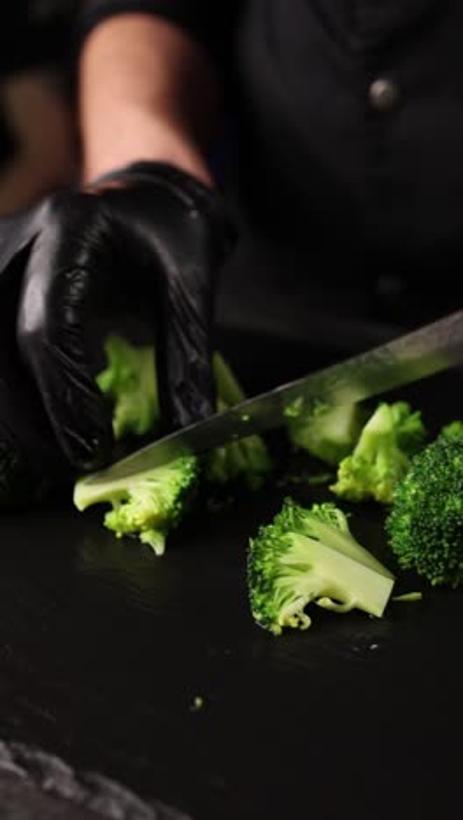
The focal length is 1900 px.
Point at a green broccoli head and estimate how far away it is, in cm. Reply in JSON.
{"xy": [311, 568], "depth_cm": 72.2}
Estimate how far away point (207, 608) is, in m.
0.730
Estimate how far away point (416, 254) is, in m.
1.020
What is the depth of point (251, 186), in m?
1.080
